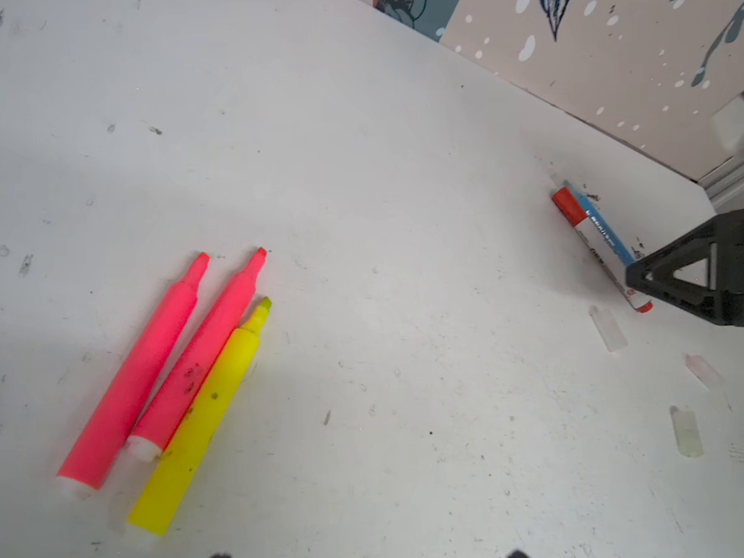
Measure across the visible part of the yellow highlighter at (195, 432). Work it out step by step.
True size ≈ 11.6 cm
Edges: (144, 530), (266, 298)
Size in pixels = √((266 - 144)² + (530 - 298)²) = 262 px
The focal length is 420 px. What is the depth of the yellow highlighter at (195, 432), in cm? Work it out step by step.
Depth = focal length × true size / size in pixels = 420 × 11.6 / 262 = 18.6 cm
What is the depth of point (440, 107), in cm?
42.2
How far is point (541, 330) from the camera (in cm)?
34.8
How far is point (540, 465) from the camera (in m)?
0.287
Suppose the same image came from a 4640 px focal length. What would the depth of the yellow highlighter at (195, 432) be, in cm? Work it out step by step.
Depth = focal length × true size / size in pixels = 4640 × 11.6 / 262 = 205.4 cm
